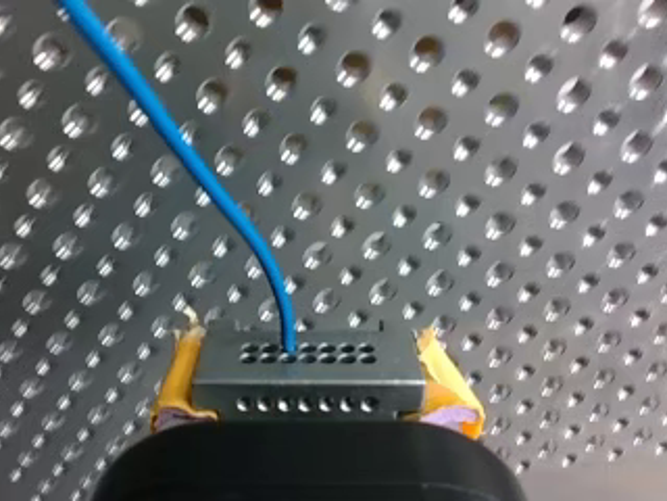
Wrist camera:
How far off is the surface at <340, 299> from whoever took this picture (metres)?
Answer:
0.224m.
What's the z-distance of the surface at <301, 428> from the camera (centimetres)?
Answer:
8.5cm.
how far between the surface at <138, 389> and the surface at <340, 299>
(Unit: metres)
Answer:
0.091m.
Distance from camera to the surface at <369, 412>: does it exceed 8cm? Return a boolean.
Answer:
True
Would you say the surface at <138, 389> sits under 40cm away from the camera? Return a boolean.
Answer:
True
